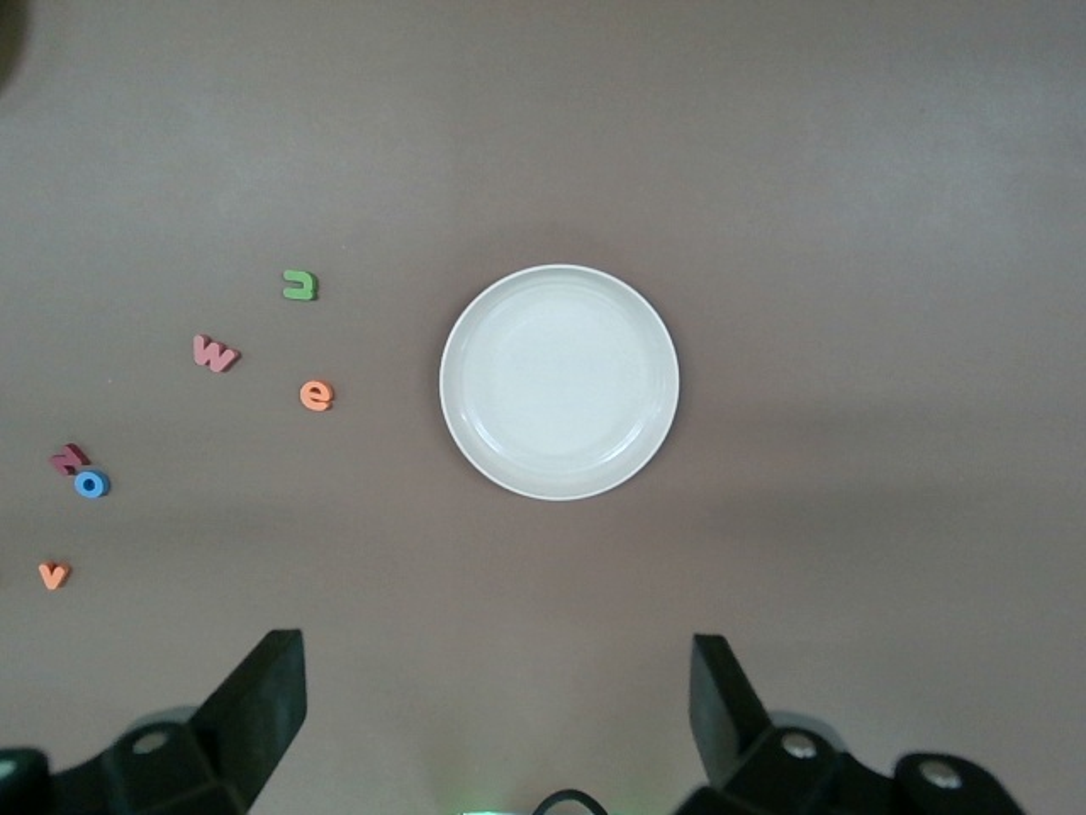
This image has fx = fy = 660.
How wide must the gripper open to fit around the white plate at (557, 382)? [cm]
roughly 19.7 cm

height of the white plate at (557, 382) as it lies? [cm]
roughly 2.0 cm

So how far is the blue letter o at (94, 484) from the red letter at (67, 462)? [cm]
roughly 2.9 cm

